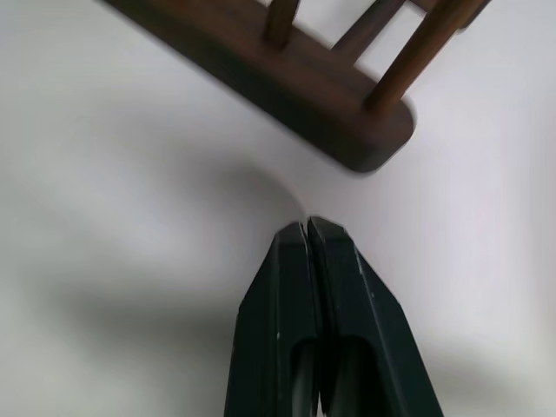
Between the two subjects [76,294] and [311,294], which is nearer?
[311,294]

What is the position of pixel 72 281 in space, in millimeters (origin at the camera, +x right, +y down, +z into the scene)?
(-53, 19, 89)

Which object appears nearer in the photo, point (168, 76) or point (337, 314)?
point (337, 314)

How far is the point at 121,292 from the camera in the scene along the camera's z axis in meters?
0.090

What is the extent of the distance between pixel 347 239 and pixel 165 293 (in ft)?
0.166

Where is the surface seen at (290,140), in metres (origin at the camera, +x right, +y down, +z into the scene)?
(0.006, -0.023, 0.116)

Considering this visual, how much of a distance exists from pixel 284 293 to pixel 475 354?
7.6 cm

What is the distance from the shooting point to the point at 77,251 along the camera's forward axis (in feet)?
0.303

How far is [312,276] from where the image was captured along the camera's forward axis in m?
0.070

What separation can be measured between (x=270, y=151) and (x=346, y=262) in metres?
0.056

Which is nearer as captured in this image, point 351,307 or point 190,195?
point 351,307

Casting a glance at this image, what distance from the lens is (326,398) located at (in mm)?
65

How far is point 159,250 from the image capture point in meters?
0.096

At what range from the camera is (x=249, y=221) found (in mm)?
105

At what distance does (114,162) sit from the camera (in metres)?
0.103

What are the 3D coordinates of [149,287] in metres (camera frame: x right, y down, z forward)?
(-0.033, 0.021, 0.092)

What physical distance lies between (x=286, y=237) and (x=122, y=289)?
47 millimetres

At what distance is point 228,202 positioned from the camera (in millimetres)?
106

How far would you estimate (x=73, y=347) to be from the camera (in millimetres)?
84

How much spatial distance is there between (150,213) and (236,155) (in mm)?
32
